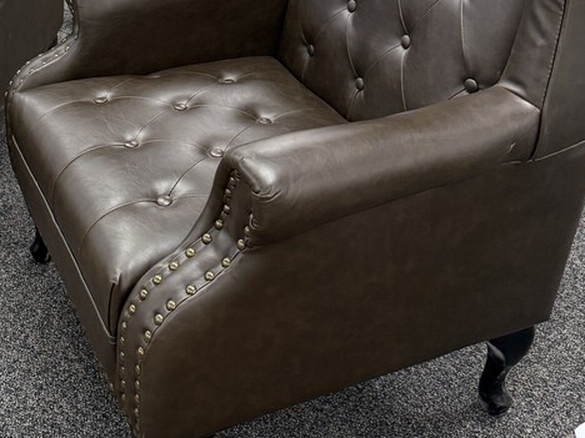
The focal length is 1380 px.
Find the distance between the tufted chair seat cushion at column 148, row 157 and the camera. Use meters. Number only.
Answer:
2.03
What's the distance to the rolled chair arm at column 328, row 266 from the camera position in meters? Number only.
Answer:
1.77
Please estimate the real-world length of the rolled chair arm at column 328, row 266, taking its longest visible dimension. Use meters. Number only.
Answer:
0.64
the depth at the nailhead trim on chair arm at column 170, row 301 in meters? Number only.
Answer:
1.75
